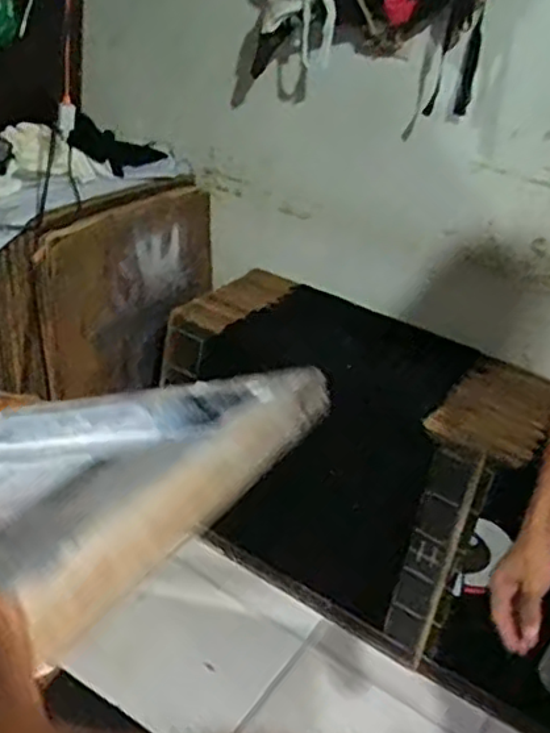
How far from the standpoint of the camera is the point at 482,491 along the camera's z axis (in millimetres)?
1615

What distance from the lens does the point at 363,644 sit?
1.901 metres

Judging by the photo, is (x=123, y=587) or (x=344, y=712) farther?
(x=344, y=712)

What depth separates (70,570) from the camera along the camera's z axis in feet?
1.459

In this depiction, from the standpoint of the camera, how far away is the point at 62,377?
185.3 centimetres

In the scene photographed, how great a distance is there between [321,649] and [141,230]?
1084mm

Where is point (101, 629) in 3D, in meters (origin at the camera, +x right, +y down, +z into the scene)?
(-0.371, 0.560, 1.720)

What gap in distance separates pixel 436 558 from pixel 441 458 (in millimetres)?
237

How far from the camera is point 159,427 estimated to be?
0.747 metres

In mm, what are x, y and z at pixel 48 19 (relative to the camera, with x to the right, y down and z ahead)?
(-458, -700, 1520)

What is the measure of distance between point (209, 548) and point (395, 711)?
0.611 meters

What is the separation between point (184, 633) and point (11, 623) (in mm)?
1523

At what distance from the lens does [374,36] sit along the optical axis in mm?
1664

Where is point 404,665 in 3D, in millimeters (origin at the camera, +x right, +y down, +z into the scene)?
(292, 675, 1873)

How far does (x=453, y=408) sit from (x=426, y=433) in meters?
0.089

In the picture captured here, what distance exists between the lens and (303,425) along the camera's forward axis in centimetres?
65.0

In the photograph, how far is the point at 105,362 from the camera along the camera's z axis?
6.297 feet

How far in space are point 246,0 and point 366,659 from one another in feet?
5.172

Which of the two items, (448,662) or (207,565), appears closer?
(448,662)

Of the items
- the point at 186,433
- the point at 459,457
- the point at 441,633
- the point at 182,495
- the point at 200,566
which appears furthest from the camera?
the point at 200,566

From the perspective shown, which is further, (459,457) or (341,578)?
(341,578)

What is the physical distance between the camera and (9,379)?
1.906 metres

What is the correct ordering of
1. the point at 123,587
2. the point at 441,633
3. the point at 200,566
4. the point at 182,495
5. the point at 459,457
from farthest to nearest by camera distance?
1. the point at 200,566
2. the point at 441,633
3. the point at 459,457
4. the point at 182,495
5. the point at 123,587
